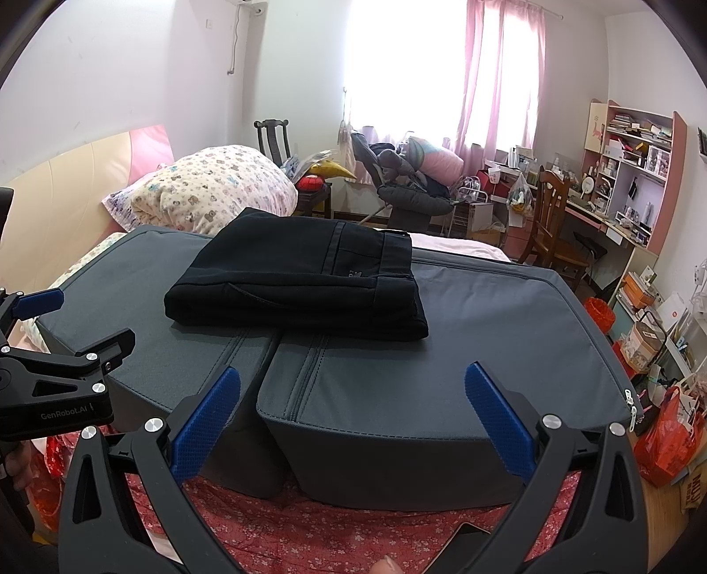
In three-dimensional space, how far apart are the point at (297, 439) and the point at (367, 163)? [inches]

around 64.8 inches

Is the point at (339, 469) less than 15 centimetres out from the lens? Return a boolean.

false

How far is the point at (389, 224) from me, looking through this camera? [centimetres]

around 169.2 centimetres

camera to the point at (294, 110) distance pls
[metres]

around 2.025 metres

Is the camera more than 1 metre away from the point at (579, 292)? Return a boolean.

true

